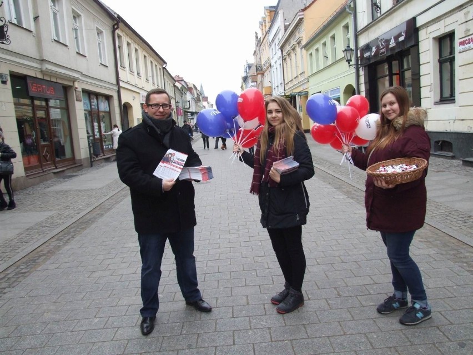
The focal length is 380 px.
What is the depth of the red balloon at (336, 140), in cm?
408.6
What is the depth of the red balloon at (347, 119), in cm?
381.2
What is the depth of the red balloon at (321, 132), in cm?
405.9
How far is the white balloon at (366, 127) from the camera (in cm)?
376.6
